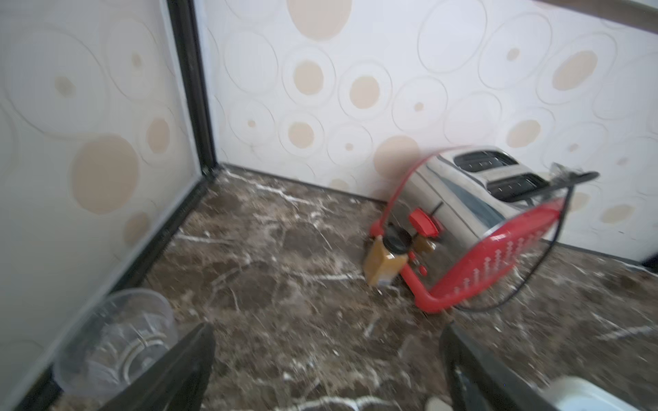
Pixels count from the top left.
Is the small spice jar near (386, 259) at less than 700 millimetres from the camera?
yes
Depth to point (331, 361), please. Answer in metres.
From where the picture was taken, point (331, 361) is about 0.307 metres away.
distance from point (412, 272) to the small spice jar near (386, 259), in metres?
The estimated distance from the small spice jar near (386, 259) to point (412, 272) is 0.074 metres.
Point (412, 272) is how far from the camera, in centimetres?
Along the camera's viewing axis, point (412, 272) is 38.3 centimetres out.
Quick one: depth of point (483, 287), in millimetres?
Along the camera's viewing axis, point (483, 287) is 412 millimetres out.
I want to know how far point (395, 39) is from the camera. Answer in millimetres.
Point (395, 39) sits 391 millimetres from the camera.
